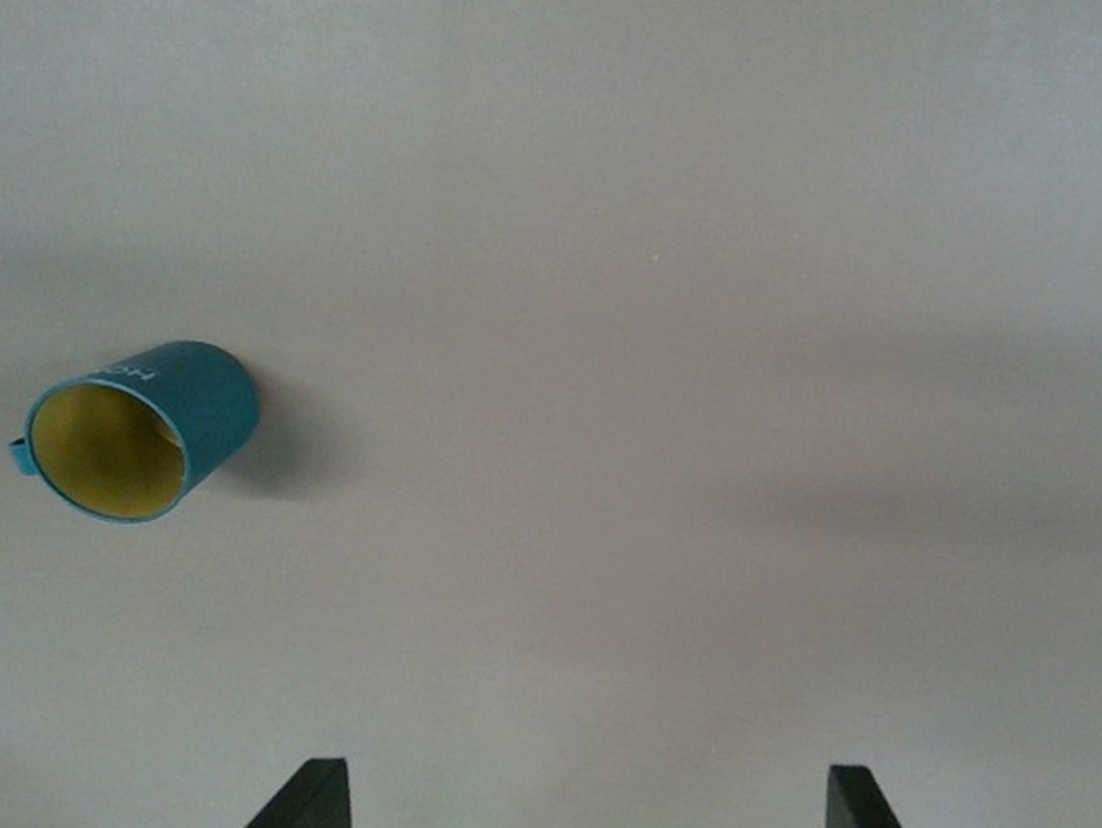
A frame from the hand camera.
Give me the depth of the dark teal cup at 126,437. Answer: Roughly 474 millimeters.
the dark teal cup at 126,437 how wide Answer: Roughly 81 millimeters.
